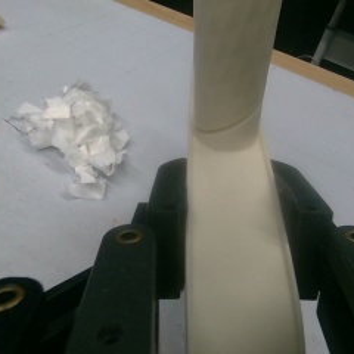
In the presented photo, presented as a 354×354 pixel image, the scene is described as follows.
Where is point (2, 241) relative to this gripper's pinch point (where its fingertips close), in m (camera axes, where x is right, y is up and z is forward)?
(-0.120, -0.032, 0.085)

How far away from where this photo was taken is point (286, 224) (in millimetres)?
85

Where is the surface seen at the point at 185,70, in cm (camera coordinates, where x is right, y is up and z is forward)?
(1.0, 12.4, 37.1)

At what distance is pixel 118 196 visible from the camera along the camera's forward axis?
230 mm

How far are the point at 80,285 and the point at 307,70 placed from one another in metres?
0.473

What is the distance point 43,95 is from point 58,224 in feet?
0.493

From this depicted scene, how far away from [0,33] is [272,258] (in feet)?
1.364

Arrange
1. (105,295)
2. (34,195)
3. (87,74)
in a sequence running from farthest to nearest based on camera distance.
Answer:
(87,74), (34,195), (105,295)

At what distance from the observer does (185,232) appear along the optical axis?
0.084 metres

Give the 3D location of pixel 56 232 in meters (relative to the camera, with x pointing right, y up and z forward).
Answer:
(-0.074, -0.034, 0.205)

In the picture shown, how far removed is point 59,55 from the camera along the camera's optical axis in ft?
1.171

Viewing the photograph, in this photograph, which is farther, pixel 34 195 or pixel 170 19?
pixel 170 19

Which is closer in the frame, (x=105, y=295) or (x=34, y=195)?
(x=105, y=295)

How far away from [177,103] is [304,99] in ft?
0.492

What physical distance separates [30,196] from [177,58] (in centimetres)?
25.0

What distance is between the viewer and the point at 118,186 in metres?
0.237

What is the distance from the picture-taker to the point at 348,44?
1.440 metres

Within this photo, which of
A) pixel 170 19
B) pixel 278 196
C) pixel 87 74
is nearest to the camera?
pixel 278 196

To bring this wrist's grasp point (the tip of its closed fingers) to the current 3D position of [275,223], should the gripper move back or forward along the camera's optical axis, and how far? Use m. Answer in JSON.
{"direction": "back", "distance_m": 0.027}

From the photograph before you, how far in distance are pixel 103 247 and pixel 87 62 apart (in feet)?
1.075

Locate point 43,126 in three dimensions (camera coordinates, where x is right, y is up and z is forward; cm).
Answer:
(-10.7, 4.1, 26.5)

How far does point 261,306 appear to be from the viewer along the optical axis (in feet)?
0.231

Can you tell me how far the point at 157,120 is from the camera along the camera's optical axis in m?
0.298

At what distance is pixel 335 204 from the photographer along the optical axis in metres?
0.249

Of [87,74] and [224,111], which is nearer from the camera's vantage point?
[224,111]

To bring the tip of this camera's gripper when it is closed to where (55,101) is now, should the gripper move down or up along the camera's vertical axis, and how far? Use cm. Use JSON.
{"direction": "up", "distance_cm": 7.0}

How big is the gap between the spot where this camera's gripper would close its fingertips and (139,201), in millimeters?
126
